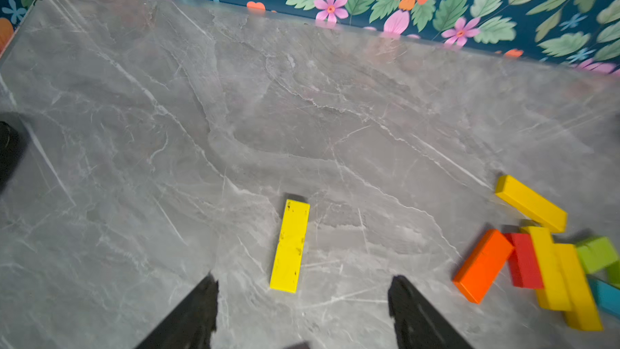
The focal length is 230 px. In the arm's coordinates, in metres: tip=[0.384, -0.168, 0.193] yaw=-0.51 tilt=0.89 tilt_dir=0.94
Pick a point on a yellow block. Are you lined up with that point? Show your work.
Yellow block: at (290, 246)
Spot straight below the gripper: (284, 274)
Offset right in the picture ≈ 0.005 m
Offset up in the picture ≈ 0.027 m
Picture right, in the arm's axes = (cos(yaw), sin(yaw)) = (cos(-0.51), sin(-0.51)) = (0.873, -0.488)
Picture up, in the arm's axes = (-sin(yaw), cos(yaw)) = (0.488, 0.873)
Move = offset right × picture right + offset up × picture up = 0.005 × (0.873, -0.488) + 0.027 × (0.488, 0.873) = (0.018, 0.021) m
Goal = tip + move = (0.384, -0.168) + (0.018, 0.021) = (0.402, -0.147) m
Distance to move = √(0.018² + 0.021²) = 0.028 m
Lined up (within 0.02 m)? 0.028 ≥ 0.02, so no
